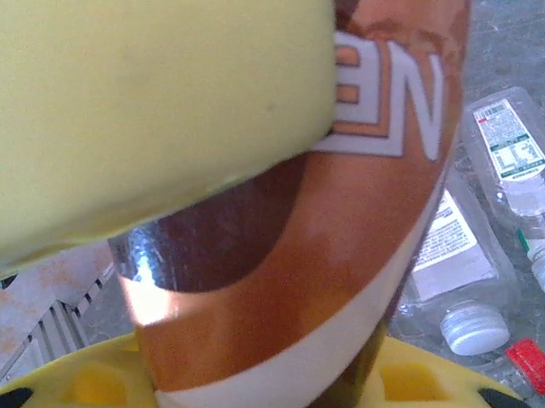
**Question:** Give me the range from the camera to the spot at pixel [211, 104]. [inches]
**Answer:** Looks like 1.4 inches.

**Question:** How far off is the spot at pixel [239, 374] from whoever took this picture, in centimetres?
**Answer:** Close to 5.1 centimetres.

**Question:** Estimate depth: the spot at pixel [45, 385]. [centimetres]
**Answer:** Somewhere near 6.4 centimetres.

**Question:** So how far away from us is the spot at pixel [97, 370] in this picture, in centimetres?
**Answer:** 6.8 centimetres or so.

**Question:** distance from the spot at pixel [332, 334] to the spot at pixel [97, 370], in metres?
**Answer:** Estimated: 0.042 metres.

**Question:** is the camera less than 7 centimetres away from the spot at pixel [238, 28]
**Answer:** yes

